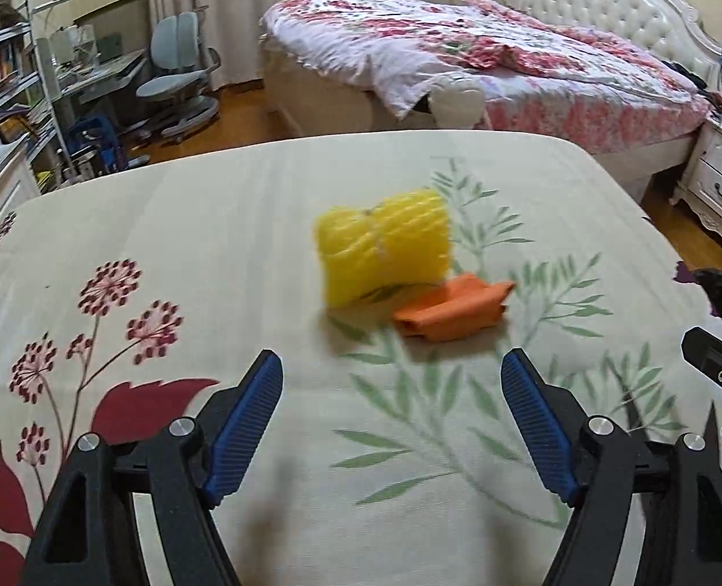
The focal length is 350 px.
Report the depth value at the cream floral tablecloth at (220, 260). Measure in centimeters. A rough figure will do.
21 centimeters
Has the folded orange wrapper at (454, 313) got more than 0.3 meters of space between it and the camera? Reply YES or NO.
NO
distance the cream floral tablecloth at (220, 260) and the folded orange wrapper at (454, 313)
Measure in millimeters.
146 millimeters
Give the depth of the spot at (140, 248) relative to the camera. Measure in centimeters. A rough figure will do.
22 centimeters
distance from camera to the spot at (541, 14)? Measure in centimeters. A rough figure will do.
175 centimeters
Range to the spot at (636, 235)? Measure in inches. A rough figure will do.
9 inches
